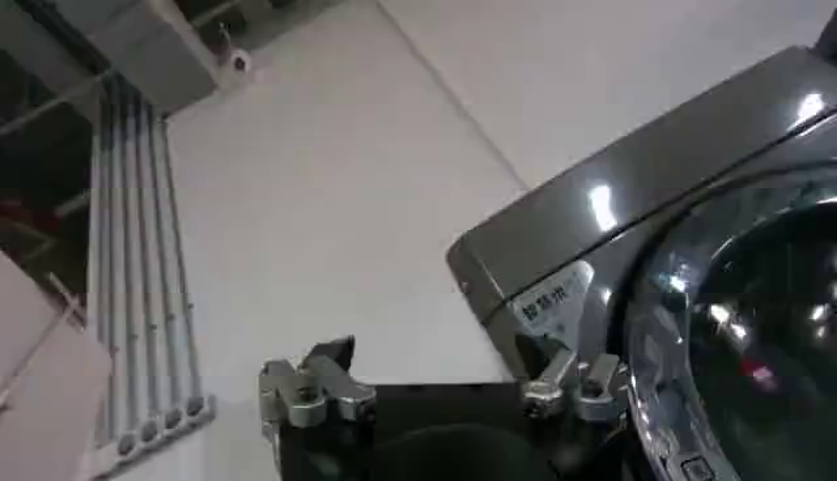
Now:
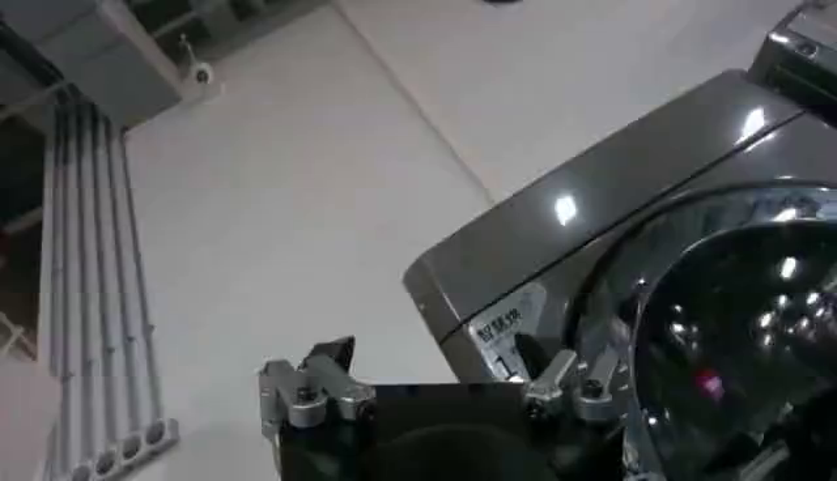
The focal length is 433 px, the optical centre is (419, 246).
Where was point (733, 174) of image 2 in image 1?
[794, 155]
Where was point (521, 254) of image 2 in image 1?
[565, 234]
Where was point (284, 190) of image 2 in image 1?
[319, 175]
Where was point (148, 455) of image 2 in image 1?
[188, 426]
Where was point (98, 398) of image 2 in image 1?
[142, 370]
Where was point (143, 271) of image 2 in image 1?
[183, 251]
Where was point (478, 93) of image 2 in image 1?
[514, 80]
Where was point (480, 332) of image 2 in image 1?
[525, 310]
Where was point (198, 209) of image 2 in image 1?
[235, 193]
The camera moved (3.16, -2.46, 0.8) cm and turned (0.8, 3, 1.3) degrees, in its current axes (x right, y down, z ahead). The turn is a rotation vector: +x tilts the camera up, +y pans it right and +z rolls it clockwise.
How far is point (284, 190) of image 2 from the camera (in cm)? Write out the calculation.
Same point in image 1: (319, 175)
Lens distortion: small
With the camera's turn undone = (319, 175) rotated by (-0.8, -3, -1.3) degrees = (294, 183)
Disparity in x = 294 - 284 = 10 px
Pixels from centre = 294 - 419 = -125 px
Depth = (focal length * move right - pixels from centre * move ahead) / disparity = (433 * 3.16 - (-125) * 0.8) / 10 = (1368.28 - (-100)) / 10 = 1468.28 / 10 = 146.8 cm
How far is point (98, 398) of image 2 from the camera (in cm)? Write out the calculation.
Same point in image 1: (142, 370)
Lens distortion: small
With the camera's turn undone = (142, 370) rotated by (-0.8, -3, -1.3) degrees = (111, 388)
Disparity in x = 111 - 98 = 13 px
Pixels from centre = 111 - 419 = -308 px
Depth = (focal length * move right - pixels from centre * move ahead) / disparity = (433 * 3.16 - (-308) * 0.8) / 13 = (1368.28 - (-246.4)) / 13 = 1614.68 / 13 = 124.2 cm
